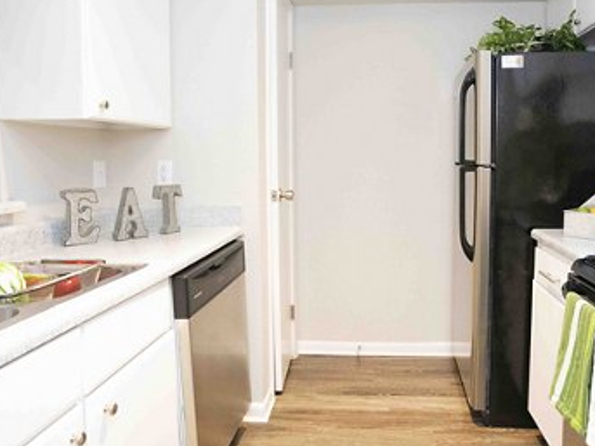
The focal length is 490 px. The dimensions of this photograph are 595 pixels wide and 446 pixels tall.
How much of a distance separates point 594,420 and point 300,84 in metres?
2.34

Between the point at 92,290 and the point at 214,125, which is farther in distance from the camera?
the point at 214,125

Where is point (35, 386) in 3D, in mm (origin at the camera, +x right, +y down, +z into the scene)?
(-482, 301, 1006)

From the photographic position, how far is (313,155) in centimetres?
297

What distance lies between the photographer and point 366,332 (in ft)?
10.00

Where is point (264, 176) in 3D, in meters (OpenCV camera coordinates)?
(-0.14, -0.22, 2.28)

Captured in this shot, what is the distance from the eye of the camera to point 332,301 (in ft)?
10.0

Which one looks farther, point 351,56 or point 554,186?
point 351,56

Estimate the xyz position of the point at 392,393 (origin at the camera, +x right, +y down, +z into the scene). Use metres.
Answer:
(0.50, 0.87, 2.52)

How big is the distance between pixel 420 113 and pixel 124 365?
216 cm

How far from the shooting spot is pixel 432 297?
9.69ft

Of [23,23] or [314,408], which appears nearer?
[23,23]

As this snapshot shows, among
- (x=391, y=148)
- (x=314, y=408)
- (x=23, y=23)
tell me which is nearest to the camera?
(x=23, y=23)

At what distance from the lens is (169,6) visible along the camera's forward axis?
2185mm

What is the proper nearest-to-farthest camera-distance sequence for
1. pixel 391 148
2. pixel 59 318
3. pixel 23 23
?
1. pixel 59 318
2. pixel 23 23
3. pixel 391 148

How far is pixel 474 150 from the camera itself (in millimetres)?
2122

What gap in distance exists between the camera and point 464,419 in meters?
2.23

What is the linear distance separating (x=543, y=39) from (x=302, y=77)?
1.41m

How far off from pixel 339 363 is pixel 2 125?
207 centimetres

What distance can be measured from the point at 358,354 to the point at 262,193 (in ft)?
4.41

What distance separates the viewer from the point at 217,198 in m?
2.26

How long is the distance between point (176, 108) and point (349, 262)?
1.39m

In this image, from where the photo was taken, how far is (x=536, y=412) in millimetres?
1884
